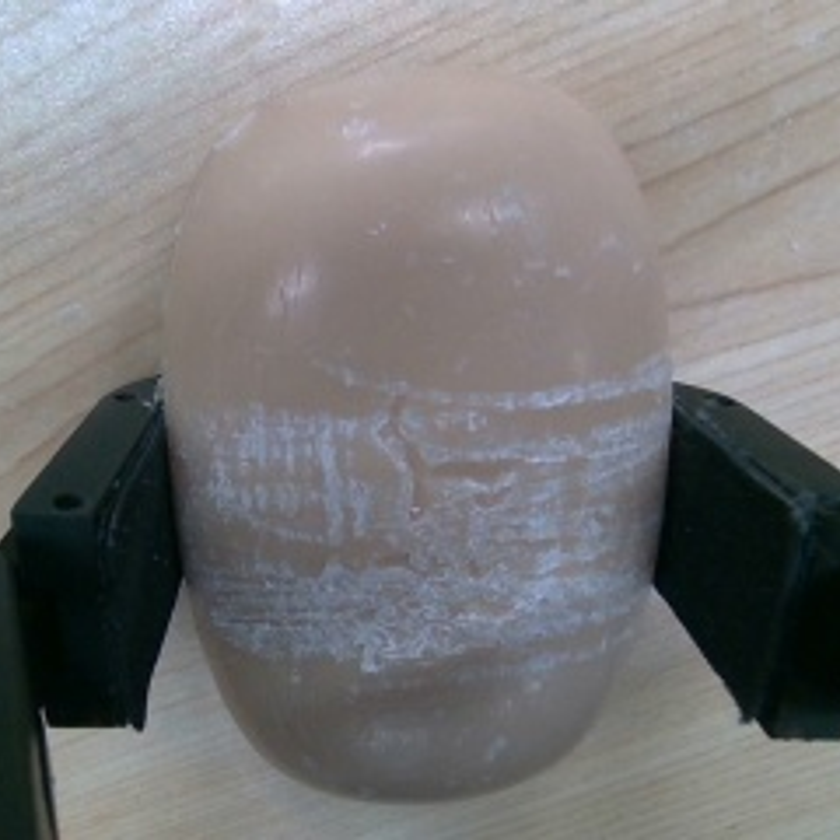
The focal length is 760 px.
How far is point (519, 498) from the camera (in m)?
0.07
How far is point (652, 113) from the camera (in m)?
0.09
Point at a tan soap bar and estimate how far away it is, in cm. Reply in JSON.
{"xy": [421, 369], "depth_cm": 6.5}
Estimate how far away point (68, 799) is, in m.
0.12
